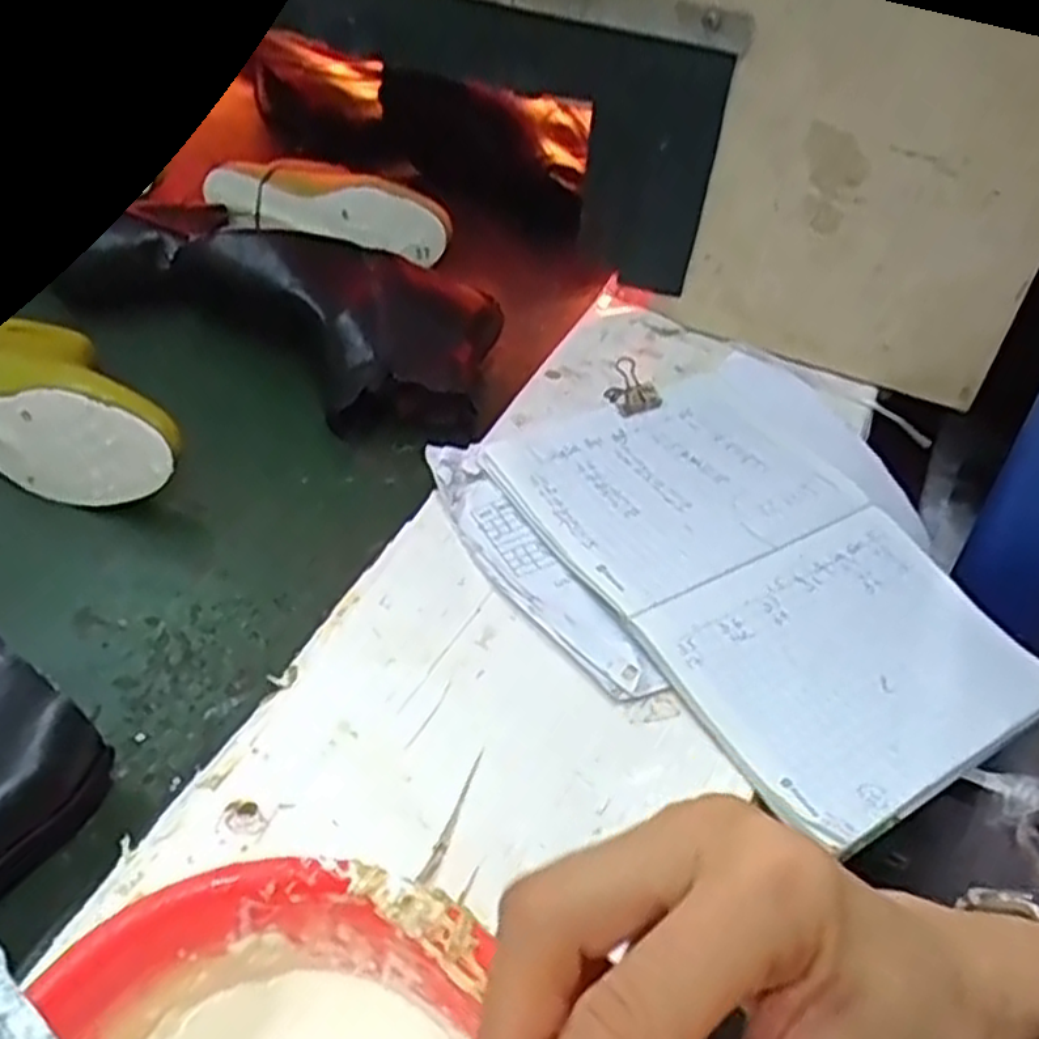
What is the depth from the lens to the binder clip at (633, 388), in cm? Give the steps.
Opposite edges: (618, 358), (656, 408)
Physical size parallel to the image plane ≈ 4.4 cm
Apparent size = √((656 − 618)² + (408 − 358)²) = 63 px
Focal length ≈ 960 px
Distance from the camera = focal length × physical size ÷ apparent size = 960 × 4.4 ÷ 63 = 67.0 cm
